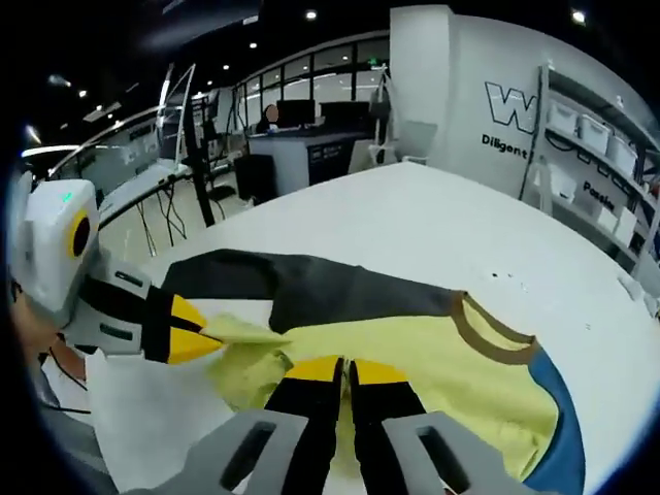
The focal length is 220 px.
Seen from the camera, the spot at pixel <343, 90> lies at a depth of 280.5 centimetres.
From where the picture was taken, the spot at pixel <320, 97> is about 312.7 centimetres away.
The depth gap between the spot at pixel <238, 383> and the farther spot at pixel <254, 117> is 421.6 centimetres.
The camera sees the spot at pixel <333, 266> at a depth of 29.1 centimetres.
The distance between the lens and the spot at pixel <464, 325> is 20.8 centimetres.
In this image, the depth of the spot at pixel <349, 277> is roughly 27.3 centimetres.
